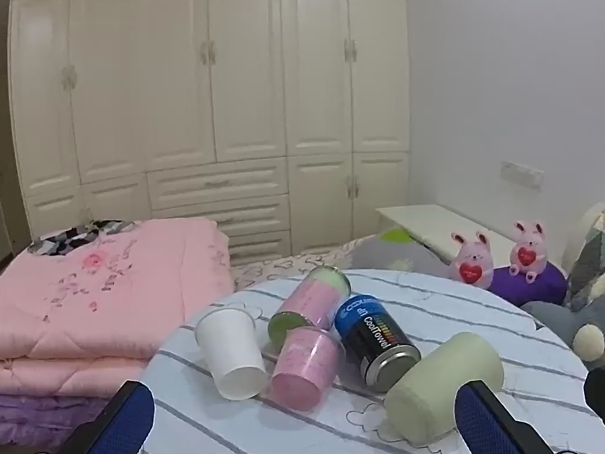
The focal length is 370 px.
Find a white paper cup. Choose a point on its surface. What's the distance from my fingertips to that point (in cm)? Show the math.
Where the fingertips would meet: pixel (301, 373), depth ≈ 13.1 cm
White paper cup: pixel (226, 333), depth ≈ 37.8 cm
Ahead = object depth - fingertip depth = 37.8 - 13.1 = 24.7 cm
Right of the fingertips ≈ -8.0 cm
Down from the fingertips ≈ 2.4 cm
Distance = √(ahead² + right² + down²) = √(24.7² + (-8.0)² + 2.4²) = 26.1 cm
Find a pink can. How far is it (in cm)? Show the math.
Pixel: (311, 355)
Edge pixels: (292, 407), (320, 329)
Size in the image = √((320 - 292)² + (407 - 329)²) = 83 px
Physical size ≈ 8.6 cm
Depth = focal length × physical size / size in the image = 370 × 8.6 / 83 = 38.3 cm
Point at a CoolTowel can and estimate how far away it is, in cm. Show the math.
Pixel: (374, 342)
Edge pixels: (351, 358), (396, 322)
Size in the image = √((396 - 351)² + (358 - 322)²) = 58 px
Physical size ≈ 6.2 cm
Depth = focal length × physical size / size in the image = 370 × 6.2 / 58 = 39.6 cm
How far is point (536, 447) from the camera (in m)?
0.07
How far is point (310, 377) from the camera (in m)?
0.34
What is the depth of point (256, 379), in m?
0.36
